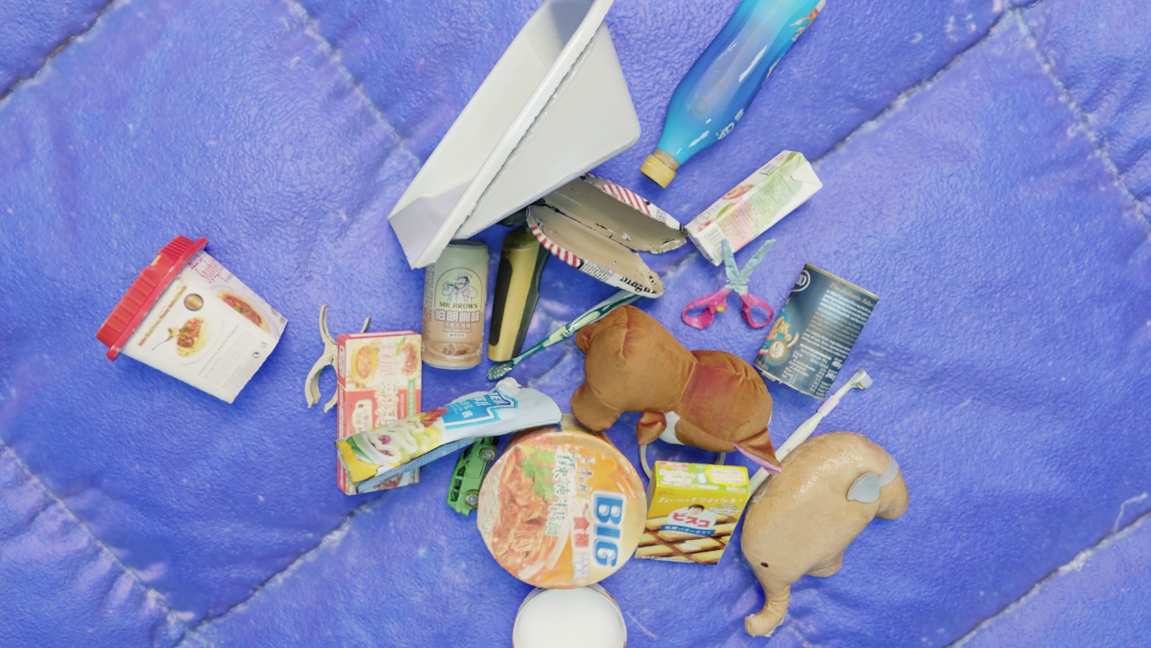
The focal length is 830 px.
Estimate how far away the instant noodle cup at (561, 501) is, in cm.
78.3
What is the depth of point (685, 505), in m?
0.780
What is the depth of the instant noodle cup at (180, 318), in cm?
74.9
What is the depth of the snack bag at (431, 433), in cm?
74.5
